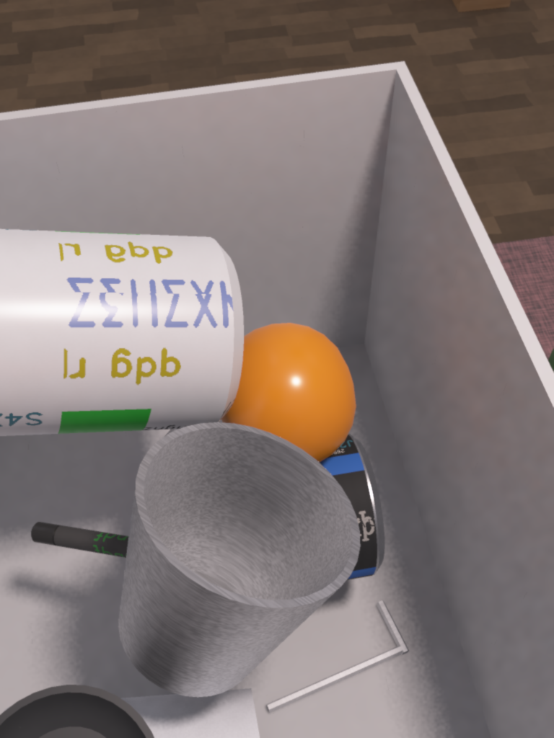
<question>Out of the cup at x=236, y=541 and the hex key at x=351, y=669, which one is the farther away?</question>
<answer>the hex key</answer>
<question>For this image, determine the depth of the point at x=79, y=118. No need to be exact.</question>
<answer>approximately 0.39 m</answer>
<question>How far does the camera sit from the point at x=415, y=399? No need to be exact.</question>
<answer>approximately 0.47 m</answer>
